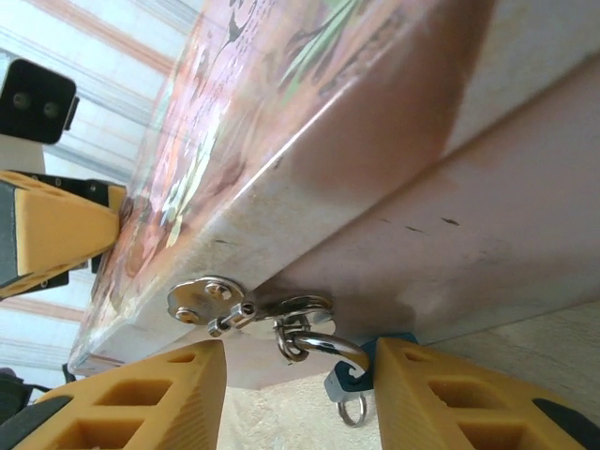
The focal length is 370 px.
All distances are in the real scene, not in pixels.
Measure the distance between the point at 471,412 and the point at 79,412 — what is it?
0.211ft

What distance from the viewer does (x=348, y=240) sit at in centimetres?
6.5

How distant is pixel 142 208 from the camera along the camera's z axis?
0.430ft

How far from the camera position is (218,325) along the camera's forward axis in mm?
79

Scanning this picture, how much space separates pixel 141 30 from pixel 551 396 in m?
0.794

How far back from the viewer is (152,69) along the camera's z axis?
698 millimetres

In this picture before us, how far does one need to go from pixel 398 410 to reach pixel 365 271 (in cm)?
2.8

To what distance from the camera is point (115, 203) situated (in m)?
0.238

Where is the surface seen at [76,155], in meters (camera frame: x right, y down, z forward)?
(-0.409, -0.125, 0.678)

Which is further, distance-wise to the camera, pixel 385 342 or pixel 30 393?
pixel 30 393

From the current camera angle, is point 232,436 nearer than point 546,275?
No

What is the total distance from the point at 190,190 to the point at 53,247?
112 mm

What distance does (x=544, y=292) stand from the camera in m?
0.082

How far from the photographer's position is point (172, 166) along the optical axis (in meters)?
0.109

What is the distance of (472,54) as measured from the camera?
0.038m

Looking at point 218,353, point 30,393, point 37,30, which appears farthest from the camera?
point 37,30

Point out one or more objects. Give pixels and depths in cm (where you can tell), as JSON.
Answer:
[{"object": "small metal ring", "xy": [352, 411]}, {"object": "round hasp plate", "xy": [202, 298], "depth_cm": 7.3}, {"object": "small blue padlock", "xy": [352, 380], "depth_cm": 10.0}]

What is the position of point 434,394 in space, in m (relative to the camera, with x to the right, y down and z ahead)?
(0.025, 0.031, 0.066)
